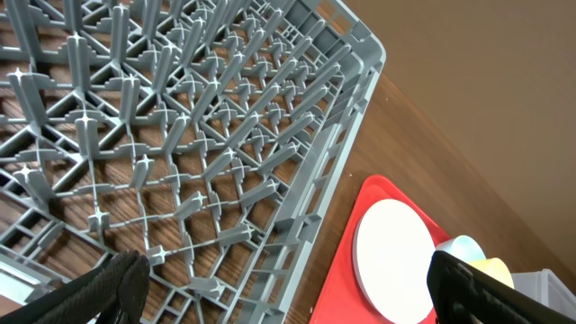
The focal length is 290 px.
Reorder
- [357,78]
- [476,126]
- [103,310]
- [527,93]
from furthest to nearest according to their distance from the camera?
[476,126]
[527,93]
[357,78]
[103,310]

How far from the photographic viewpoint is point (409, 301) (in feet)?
1.483

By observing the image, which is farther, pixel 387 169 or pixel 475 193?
pixel 475 193

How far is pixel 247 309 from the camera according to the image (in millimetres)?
303

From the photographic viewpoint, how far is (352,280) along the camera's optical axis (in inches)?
16.31

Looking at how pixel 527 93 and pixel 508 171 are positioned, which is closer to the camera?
pixel 527 93

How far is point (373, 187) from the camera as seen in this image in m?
0.492

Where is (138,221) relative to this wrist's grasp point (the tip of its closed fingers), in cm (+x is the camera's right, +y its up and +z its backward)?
(-15.0, -2.5, -19.6)

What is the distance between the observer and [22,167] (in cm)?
25.7

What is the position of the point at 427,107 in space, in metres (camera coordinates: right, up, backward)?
(0.308, 0.122, -0.642)

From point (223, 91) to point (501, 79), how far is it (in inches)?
20.03

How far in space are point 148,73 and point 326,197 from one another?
253 mm

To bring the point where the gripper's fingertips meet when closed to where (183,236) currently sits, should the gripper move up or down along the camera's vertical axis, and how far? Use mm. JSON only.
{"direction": "down", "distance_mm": 44}

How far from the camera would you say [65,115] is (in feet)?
0.923

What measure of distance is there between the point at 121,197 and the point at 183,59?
6.86 inches

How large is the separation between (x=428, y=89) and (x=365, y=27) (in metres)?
0.244

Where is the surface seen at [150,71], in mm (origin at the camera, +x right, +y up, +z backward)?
(-164, 109, -345)

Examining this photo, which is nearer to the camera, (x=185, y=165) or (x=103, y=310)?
(x=103, y=310)

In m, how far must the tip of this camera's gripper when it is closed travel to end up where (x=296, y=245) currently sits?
0.198

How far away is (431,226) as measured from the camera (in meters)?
0.534

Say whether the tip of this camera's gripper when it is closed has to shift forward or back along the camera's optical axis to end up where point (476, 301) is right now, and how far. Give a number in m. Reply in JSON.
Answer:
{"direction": "back", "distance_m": 0.024}

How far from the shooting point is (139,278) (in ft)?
0.298

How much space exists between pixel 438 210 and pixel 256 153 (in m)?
0.401

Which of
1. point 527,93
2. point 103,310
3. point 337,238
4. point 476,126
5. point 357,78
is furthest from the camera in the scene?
point 476,126

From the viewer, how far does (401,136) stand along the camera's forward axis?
58.3cm

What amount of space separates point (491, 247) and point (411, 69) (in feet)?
1.397

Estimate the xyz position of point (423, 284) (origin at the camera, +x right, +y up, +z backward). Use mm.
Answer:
(224, -203, -482)
